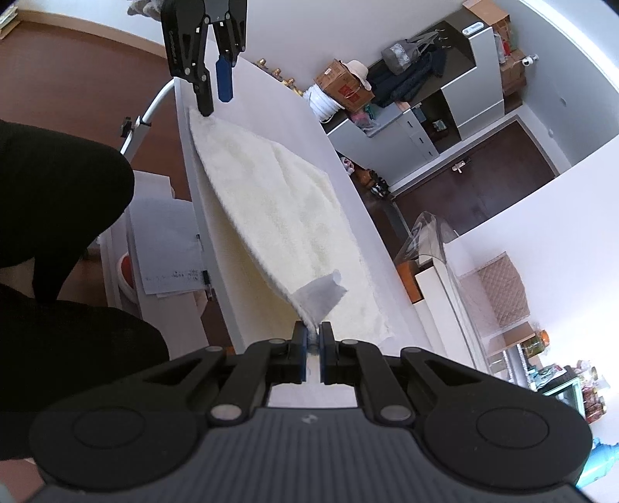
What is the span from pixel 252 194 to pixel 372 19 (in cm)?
220.9

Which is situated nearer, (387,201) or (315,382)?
(315,382)

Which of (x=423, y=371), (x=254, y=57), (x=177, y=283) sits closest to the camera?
(x=423, y=371)

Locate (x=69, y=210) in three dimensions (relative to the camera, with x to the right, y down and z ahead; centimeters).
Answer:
(-31.0, -6.7, 27.0)

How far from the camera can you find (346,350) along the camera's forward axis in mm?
98

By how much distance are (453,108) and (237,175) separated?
2956 millimetres

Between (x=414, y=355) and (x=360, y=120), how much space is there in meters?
2.480

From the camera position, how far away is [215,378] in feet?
0.245

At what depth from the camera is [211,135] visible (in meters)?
0.263

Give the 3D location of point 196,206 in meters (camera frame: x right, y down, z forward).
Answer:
(-0.093, -0.046, 0.221)

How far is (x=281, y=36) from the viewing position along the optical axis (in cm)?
149.5

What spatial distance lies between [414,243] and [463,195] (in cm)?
314.2

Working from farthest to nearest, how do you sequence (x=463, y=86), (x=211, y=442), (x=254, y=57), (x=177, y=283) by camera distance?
(x=463, y=86)
(x=254, y=57)
(x=177, y=283)
(x=211, y=442)

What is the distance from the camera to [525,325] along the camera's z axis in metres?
1.366

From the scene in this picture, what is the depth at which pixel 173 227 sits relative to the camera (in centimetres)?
54.4

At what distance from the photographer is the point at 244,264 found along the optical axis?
0.728ft

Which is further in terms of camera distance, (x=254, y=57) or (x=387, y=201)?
(x=387, y=201)

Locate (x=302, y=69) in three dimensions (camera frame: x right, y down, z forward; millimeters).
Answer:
(-53, -1460, 1821)

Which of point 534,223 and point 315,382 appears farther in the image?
point 534,223

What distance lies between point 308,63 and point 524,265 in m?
2.080

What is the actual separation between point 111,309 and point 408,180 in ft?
11.834

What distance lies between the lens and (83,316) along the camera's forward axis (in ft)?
0.810

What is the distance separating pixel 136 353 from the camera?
0.278 m
